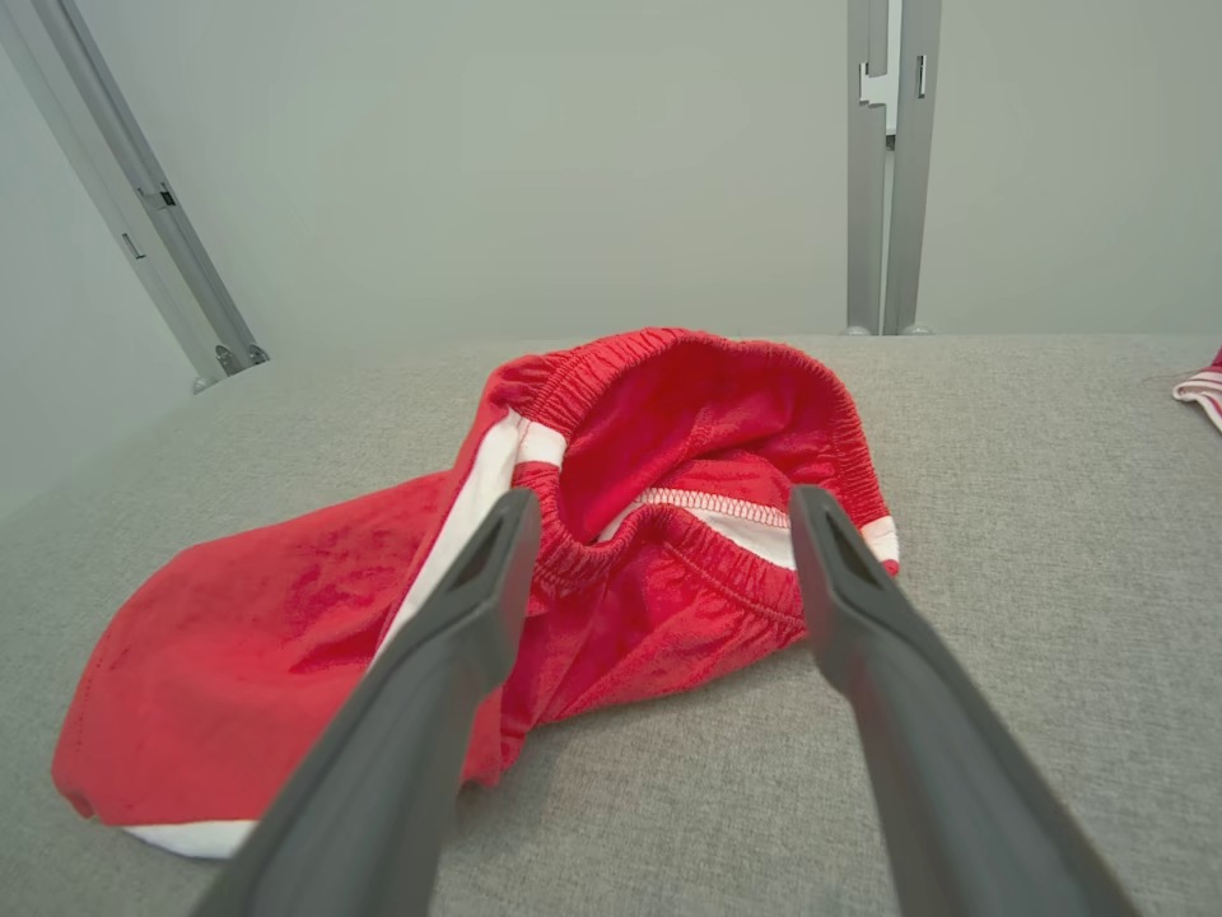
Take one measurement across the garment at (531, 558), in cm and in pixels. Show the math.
Actual size ≈ 32.7 cm
Opposite edges: (55, 780), (853, 409)
Size in pixels = √((853 - 55)² + (780 - 409)²) = 880 px
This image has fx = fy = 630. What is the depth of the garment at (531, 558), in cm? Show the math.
Distance from the camera = focal length · actual size / size in pixels = 630 · 32.7 / 880 = 23.4 cm
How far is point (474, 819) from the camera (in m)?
0.20
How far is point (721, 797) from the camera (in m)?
0.19
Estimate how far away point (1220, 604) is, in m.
0.21
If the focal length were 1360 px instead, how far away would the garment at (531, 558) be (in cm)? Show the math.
Distance from the camera = focal length · actual size / size in pixels = 1360 · 32.7 / 880 = 50.5 cm
